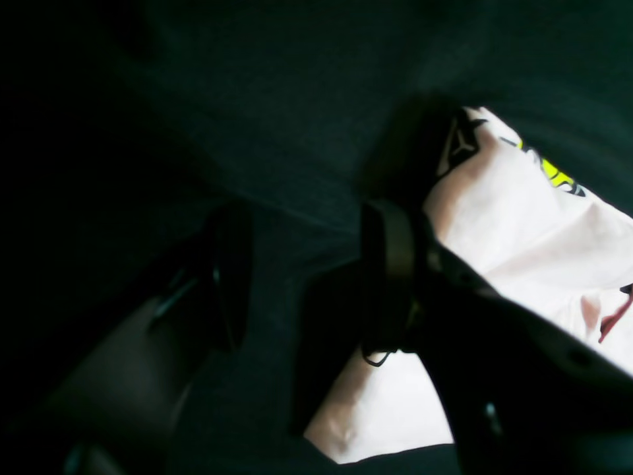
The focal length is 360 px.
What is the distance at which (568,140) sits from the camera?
23.4cm

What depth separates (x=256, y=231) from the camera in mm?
169

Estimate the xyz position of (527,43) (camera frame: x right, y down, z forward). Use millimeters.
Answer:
(119, -110, 203)

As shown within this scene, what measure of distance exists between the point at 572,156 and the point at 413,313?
22.4 cm

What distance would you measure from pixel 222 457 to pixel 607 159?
0.32 metres

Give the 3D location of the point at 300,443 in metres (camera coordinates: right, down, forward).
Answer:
(-0.010, 0.123, 0.213)

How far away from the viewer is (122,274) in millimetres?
154

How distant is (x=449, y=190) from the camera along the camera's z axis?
0.18 m

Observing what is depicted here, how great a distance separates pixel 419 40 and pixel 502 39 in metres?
0.06

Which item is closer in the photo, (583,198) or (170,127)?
(170,127)

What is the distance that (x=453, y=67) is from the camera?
188mm

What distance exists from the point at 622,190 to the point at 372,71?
0.23 meters

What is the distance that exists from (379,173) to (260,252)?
73 millimetres

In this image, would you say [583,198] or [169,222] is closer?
[169,222]

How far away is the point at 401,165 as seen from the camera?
189 mm

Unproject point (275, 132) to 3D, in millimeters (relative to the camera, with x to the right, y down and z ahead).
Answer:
(-19, -47, 162)

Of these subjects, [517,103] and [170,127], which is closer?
[170,127]

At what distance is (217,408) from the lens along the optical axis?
0.19 meters

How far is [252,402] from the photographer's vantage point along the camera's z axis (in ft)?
0.64

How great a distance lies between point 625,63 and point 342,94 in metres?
0.21

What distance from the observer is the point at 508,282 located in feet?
0.73
